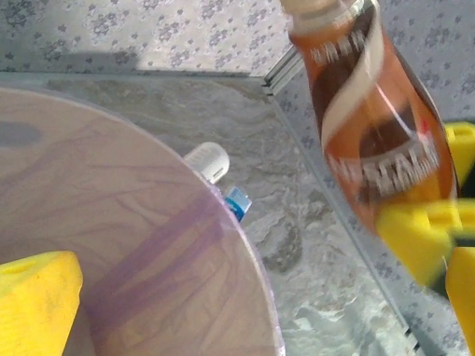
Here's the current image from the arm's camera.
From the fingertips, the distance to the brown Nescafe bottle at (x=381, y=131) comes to 3.4 inches.
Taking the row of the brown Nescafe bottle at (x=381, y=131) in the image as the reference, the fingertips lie below it.
